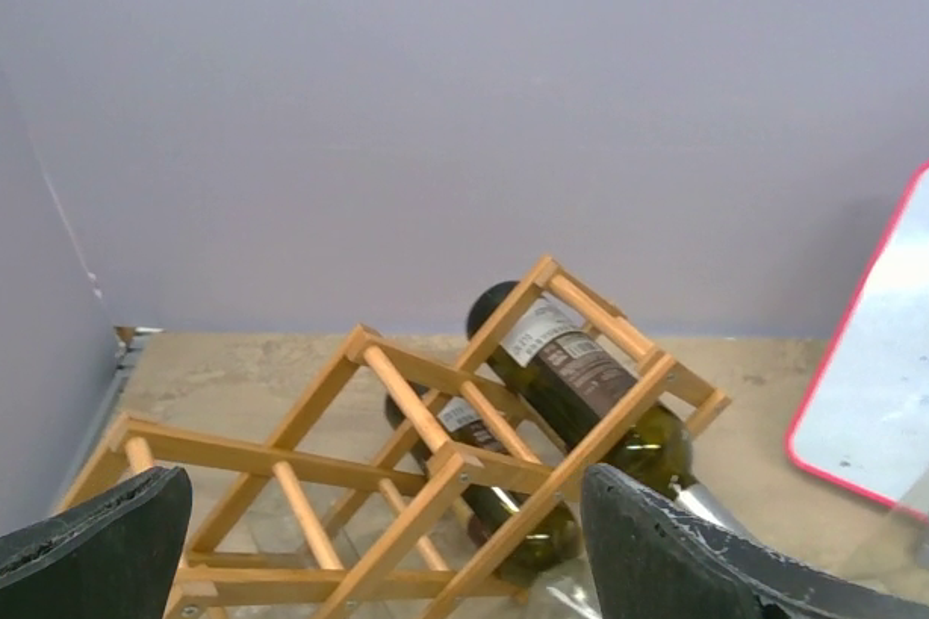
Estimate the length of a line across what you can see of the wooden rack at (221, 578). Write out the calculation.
Actual size ~ 20.8 cm
Edges: (348, 336), (452, 612)
Size in the image = sqrt((452 - 348)**2 + (612 - 336)**2) = 295 px
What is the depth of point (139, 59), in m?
0.576
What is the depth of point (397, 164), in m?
0.634
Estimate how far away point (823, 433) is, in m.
0.593
